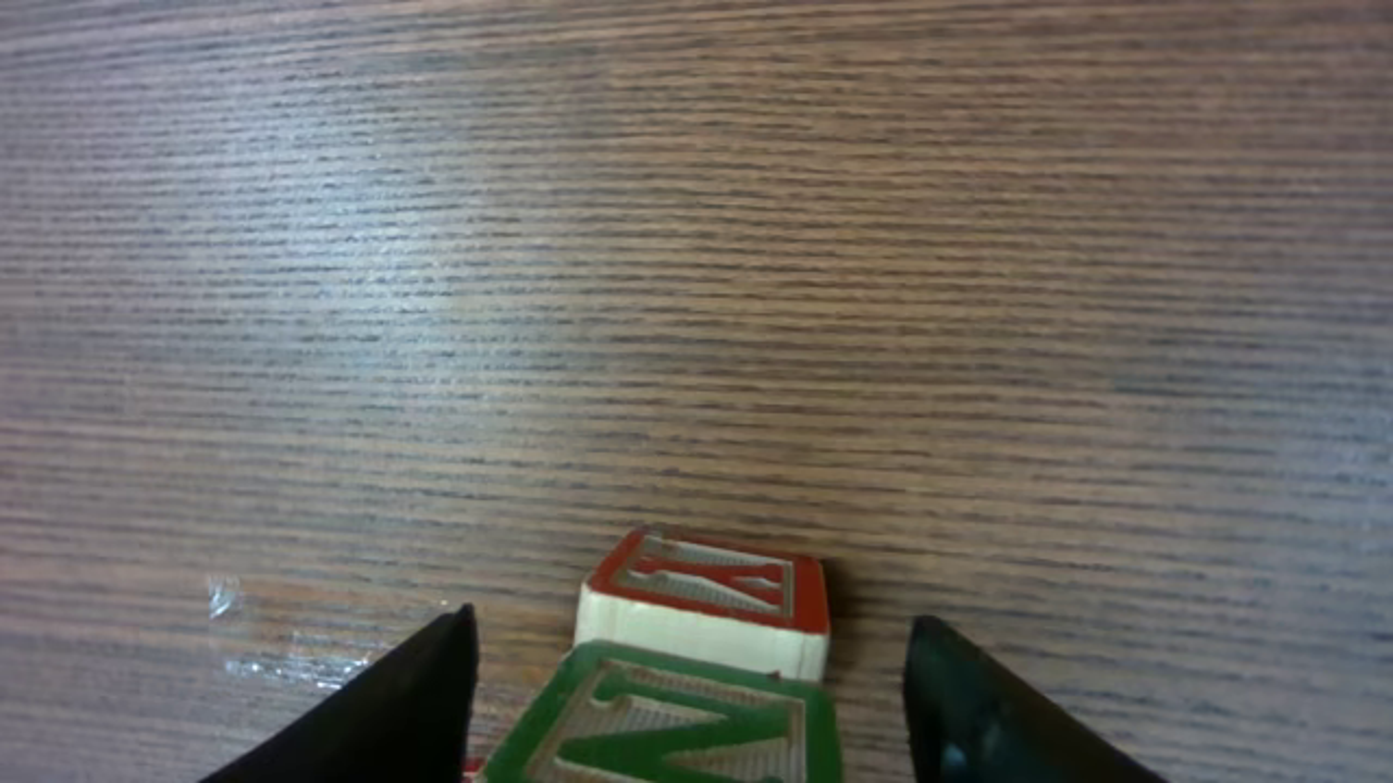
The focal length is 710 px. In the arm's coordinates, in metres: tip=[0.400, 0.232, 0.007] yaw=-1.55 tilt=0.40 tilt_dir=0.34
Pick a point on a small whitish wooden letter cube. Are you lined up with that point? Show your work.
Small whitish wooden letter cube: pixel (688, 597)
Going straight down, the gripper lands at: (688, 648)
Error right in the image ≈ 0.000 m
Error up in the image ≈ 0.008 m
Image right, in the arm's axes = (cos(yaw), sin(yaw)) = (cos(-1.55), sin(-1.55)) = (0.021, -1.000)
Image up, in the arm's axes = (-sin(yaw), cos(yaw)) = (1.000, 0.021)
Move = error right × image right + error up × image up = 0.000 × (0.021, -1.000) + 0.008 × (1.000, 0.021) = (0.008, 0.000) m
Goal = tip + move = (0.400, 0.232) + (0.008, 0.000) = (0.408, 0.232) m
Distance to move = √(0.008² + 0.000²) = 0.008 m
Lined up (within 0.02 m)? 0.008 < 0.02, so yes
